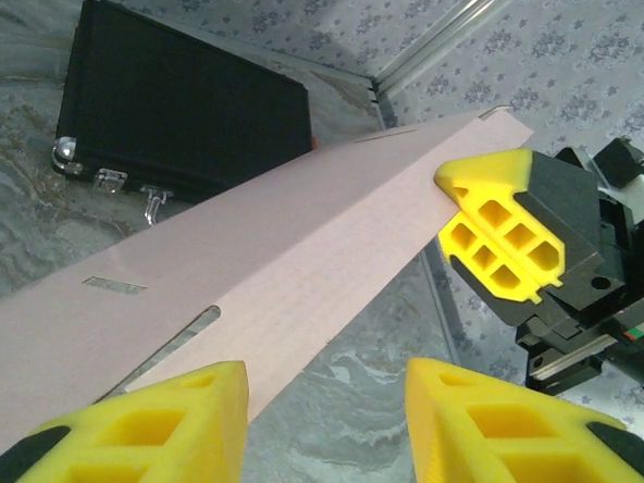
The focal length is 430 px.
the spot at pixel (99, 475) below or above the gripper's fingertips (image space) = below
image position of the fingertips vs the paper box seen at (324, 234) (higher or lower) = lower
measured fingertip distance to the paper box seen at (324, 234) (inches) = 2.3
